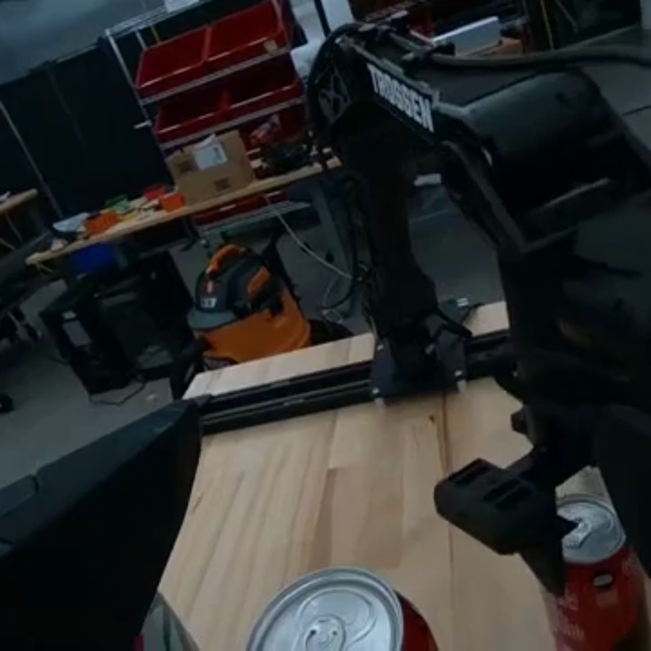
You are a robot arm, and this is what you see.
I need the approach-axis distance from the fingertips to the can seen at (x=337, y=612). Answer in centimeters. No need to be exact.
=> The can seen at (x=337, y=612) is 5 centimeters ahead.
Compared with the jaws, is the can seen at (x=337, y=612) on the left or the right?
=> Left, that's it.
